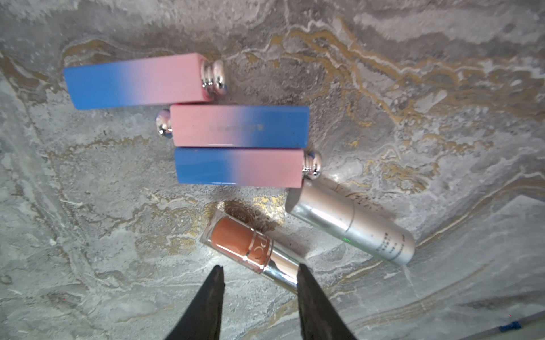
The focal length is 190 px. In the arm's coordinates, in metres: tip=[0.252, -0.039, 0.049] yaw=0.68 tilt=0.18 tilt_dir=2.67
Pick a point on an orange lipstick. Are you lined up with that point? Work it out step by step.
Orange lipstick: at (238, 241)
Where the gripper would land: (266, 238)
Offset right in the image ~ -0.016 m
Offset up in the image ~ 0.001 m
Image right, in the arm's axes = (cos(yaw), sin(yaw)) = (cos(0.68), sin(0.68)) = (0.778, 0.629)
Image up, in the arm's axes = (-sin(yaw), cos(yaw)) = (-0.629, 0.778)
Move = offset right * image right + offset up * image up = -0.016 * (0.778, 0.629) + 0.001 * (-0.629, 0.778) = (-0.013, -0.009) m
Goal = tip + move = (0.252, -0.039) + (-0.013, -0.009) = (0.239, -0.048) m
Length of the move = sqrt((-0.013)**2 + (-0.009)**2) = 0.016 m
Lined up (within 0.02 m)? 0.016 < 0.02, so yes
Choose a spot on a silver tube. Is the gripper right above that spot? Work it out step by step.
Silver tube: at (353, 224)
Where the gripper would land: (266, 238)
Offset right in the image ~ 0.050 m
Offset up in the image ~ 0.017 m
Image right, in the arm's axes = (cos(yaw), sin(yaw)) = (cos(0.68), sin(0.68)) = (0.778, 0.629)
Image up, in the arm's axes = (-sin(yaw), cos(yaw)) = (-0.629, 0.778)
Move = offset right * image right + offset up * image up = 0.050 * (0.778, 0.629) + 0.017 * (-0.629, 0.778) = (0.028, 0.045) m
Goal = tip + move = (0.252, -0.039) + (0.028, 0.045) = (0.280, 0.006) m
Length of the move = sqrt(0.028**2 + 0.045**2) = 0.053 m
Lined up (within 0.02 m)? 0.053 >= 0.02, so no
